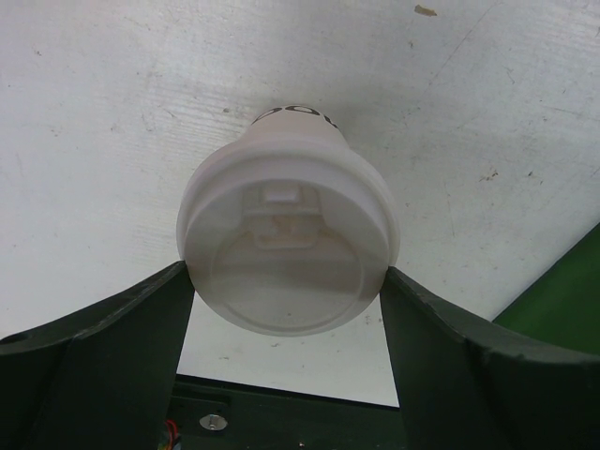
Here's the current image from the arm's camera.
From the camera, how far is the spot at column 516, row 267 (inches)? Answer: Depth: 11.2 in.
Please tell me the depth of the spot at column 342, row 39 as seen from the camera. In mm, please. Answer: Depth: 204 mm.
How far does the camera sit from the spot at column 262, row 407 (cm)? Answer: Its depth is about 39.0 cm.
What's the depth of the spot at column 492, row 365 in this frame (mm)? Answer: Looks like 61 mm.
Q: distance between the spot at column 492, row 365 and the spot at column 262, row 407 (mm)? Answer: Estimated: 375 mm.
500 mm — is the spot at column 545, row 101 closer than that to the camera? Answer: yep
